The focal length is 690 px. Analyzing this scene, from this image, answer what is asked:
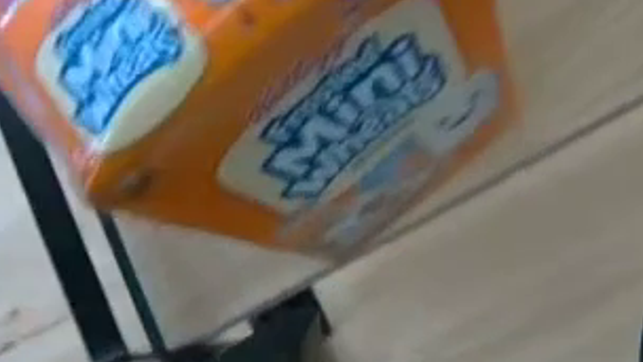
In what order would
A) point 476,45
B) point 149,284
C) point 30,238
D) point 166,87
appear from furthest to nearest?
point 30,238 → point 149,284 → point 476,45 → point 166,87

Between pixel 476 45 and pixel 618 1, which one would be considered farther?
pixel 618 1

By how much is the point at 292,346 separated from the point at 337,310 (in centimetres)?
27.8

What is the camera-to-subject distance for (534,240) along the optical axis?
33.5cm

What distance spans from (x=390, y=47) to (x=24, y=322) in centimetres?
37.2

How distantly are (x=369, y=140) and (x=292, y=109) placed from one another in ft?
0.11

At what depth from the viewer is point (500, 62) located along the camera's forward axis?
6.18 inches

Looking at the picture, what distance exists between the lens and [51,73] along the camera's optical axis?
105 millimetres

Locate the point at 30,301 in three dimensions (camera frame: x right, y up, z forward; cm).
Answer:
(-16.9, -7.2, 42.9)

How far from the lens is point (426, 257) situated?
35.3 centimetres

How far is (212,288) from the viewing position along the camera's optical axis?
0.23 meters

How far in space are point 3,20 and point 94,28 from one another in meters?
0.01

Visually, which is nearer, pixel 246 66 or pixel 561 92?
pixel 246 66

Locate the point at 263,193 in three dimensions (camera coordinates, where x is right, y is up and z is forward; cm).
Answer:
(-1.1, -0.3, 14.0)

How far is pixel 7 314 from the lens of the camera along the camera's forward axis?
1.418 feet

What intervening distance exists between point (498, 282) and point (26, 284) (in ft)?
0.91

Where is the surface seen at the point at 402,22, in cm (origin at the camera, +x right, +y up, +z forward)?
(1.4, 2.7, 11.8)

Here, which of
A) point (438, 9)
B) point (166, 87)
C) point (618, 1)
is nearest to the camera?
point (166, 87)

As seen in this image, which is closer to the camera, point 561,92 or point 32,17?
point 32,17

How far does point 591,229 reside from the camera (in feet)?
1.07

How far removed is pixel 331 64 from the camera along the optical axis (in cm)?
11.5

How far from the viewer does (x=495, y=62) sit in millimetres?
155

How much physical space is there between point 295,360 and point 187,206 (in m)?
0.05
